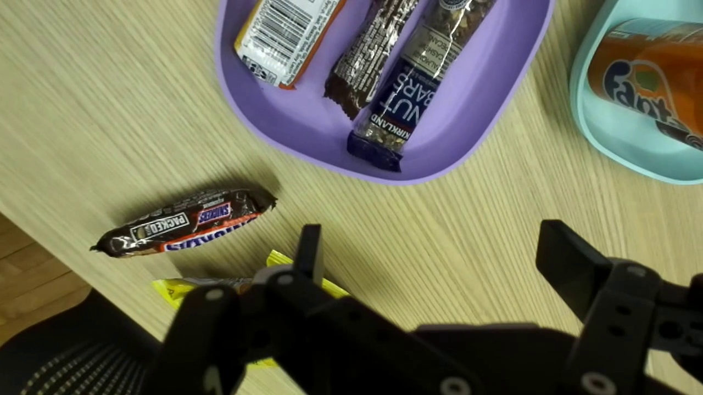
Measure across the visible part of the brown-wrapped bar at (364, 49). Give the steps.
Real size ≈ 2.3 cm
Endpoints: (351, 43), (386, 60)
Size in the image = √((386 − 351)² + (60 − 43)²) = 39 px
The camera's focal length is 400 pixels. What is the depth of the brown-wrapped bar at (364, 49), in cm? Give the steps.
Depth = focal length × real size / size in the image = 400 × 2.3 / 39 = 23.6 cm
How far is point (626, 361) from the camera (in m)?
0.07
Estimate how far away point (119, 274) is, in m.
0.32
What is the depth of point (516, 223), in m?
0.35
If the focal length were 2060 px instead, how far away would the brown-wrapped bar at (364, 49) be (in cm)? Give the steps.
Depth = focal length × real size / size in the image = 2060 × 2.3 / 39 = 121.5 cm
